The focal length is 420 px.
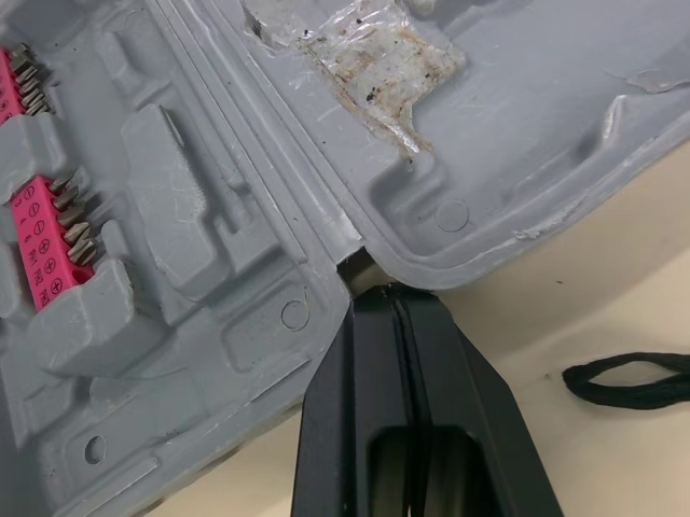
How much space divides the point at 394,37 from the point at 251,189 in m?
0.06

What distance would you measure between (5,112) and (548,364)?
19.8 centimetres

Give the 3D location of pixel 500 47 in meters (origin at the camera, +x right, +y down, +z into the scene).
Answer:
(0.042, -0.058, 0.114)

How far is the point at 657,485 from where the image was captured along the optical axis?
0.312ft

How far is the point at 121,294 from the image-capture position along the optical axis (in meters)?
0.11

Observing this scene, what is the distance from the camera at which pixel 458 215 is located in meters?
0.10

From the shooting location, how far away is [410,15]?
0.12 metres

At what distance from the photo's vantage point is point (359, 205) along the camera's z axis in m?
0.09

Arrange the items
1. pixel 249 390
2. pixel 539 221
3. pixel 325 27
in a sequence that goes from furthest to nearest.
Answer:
pixel 325 27 → pixel 249 390 → pixel 539 221

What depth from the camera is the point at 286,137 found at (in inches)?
4.03

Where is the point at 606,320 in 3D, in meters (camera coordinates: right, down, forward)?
(0.066, 0.016, 0.107)

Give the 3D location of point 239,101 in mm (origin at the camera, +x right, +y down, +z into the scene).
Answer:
(-28, -41, 110)

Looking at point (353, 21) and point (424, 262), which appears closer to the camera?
point (424, 262)

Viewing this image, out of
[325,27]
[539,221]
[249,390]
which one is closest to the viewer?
[539,221]

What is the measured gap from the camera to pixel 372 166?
0.09 metres

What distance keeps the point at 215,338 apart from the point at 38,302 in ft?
0.18

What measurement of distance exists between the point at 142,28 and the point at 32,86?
5.0 centimetres

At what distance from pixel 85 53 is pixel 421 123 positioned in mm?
147

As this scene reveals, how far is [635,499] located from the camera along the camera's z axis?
9.6 cm

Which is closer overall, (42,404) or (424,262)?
(424,262)

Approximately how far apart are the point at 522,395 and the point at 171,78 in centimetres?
14.6

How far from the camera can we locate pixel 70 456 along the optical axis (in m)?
0.12
